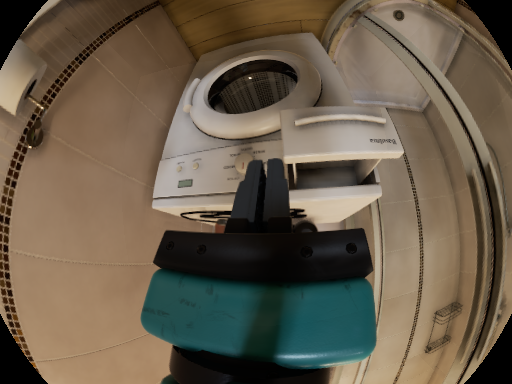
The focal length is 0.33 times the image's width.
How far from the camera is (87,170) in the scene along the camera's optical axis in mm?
265

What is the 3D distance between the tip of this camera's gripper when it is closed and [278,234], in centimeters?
6.9

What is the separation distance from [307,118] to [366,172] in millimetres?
201

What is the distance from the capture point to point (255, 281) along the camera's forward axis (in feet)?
0.187

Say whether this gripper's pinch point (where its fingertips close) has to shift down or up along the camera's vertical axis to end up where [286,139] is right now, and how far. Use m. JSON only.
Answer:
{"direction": "up", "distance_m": 0.065}

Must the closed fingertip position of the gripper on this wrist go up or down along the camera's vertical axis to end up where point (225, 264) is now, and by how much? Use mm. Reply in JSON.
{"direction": "down", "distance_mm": 38}

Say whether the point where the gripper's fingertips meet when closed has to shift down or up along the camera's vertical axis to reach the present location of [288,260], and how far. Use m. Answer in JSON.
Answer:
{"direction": "down", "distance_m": 0.035}

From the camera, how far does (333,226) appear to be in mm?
748

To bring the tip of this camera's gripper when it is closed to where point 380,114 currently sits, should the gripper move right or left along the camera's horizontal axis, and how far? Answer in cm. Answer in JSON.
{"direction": "right", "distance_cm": 19.6}

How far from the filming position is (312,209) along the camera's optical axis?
412mm

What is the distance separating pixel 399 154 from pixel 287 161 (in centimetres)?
18.0

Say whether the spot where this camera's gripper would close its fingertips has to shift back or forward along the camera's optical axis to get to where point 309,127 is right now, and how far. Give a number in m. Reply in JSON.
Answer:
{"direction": "forward", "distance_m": 0.101}

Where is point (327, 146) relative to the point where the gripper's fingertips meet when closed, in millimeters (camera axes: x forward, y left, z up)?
(86, -89, 53)

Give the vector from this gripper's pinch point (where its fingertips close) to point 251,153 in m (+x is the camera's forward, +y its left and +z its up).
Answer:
(0.264, 0.020, 0.080)

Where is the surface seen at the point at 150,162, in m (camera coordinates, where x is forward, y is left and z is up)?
(0.491, 0.354, 0.099)

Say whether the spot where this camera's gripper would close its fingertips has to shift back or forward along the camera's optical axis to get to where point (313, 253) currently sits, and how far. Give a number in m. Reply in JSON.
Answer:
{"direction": "back", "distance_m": 0.073}

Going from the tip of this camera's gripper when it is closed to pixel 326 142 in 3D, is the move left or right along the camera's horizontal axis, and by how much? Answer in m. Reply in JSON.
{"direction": "right", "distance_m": 0.089}

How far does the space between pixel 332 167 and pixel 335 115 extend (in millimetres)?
220

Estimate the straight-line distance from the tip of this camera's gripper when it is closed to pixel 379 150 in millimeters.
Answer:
186

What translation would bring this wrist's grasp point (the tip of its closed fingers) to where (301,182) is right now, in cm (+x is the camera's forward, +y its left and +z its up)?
(29.4, -10.6, 1.4)
